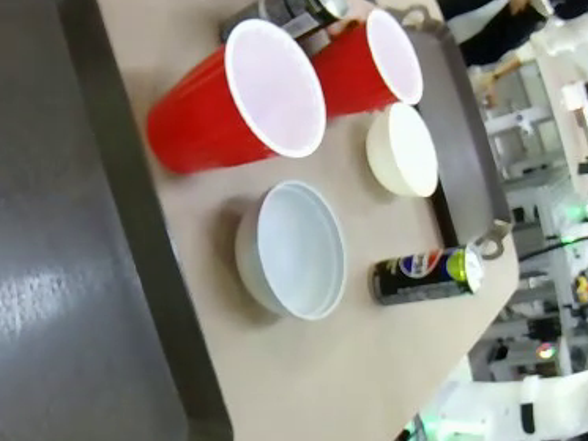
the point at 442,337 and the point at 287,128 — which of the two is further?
the point at 442,337

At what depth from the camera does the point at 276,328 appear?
497 millimetres

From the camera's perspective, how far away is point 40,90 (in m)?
0.36

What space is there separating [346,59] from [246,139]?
199 mm

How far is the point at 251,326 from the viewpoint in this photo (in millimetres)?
472

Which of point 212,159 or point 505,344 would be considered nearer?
point 212,159

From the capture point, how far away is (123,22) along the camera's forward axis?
1.451 feet

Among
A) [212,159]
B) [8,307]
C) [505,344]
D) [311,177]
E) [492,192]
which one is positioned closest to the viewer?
[8,307]

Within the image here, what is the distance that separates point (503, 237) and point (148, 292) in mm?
800

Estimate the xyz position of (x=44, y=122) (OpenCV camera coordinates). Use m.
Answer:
(-0.167, -0.070, 0.359)

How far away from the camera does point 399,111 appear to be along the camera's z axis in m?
0.69

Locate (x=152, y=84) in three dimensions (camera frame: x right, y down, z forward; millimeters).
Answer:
(-115, -115, 456)

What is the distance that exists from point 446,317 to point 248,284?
1.378 ft

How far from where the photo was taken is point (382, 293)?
0.61 meters

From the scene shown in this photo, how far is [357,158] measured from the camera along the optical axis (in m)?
0.67

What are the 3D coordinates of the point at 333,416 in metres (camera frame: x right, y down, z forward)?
(0.042, 0.191, 0.540)

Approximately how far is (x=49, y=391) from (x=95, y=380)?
35 millimetres

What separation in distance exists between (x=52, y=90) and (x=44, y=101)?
0.01 meters

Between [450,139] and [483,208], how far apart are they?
0.14 m

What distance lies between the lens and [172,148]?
411 millimetres

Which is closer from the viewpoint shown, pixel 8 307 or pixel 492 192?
pixel 8 307

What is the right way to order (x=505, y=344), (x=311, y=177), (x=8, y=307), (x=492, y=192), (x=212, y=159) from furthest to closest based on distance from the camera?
(x=505, y=344), (x=492, y=192), (x=311, y=177), (x=212, y=159), (x=8, y=307)

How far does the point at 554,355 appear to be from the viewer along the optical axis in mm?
2592
